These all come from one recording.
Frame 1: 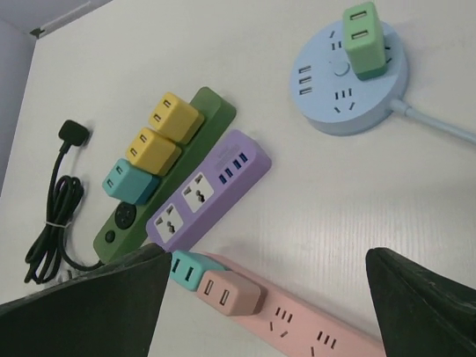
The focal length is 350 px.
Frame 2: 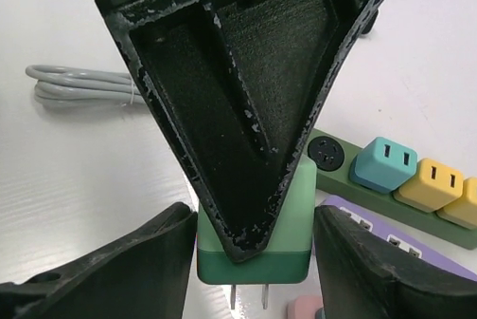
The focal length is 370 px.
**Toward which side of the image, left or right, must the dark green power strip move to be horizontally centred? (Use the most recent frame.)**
Left

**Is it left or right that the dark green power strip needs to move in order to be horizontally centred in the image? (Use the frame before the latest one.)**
Right

